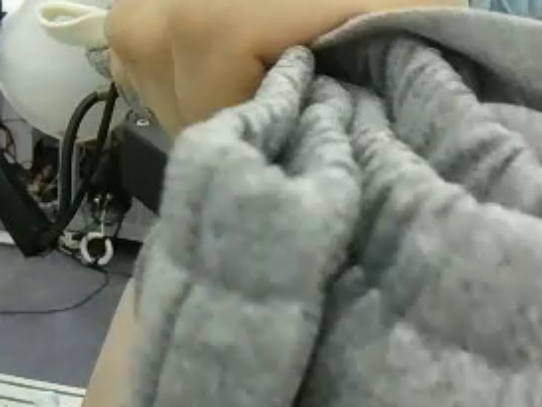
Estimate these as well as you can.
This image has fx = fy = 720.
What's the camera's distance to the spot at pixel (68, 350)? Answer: ~211 cm
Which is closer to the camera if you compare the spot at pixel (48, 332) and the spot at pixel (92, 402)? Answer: the spot at pixel (92, 402)
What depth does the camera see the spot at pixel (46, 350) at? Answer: ~209 cm
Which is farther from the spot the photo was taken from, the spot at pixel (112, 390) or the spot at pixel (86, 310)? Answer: the spot at pixel (86, 310)
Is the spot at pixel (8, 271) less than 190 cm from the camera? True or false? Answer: false
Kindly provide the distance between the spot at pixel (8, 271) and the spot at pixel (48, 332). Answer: ~40 cm
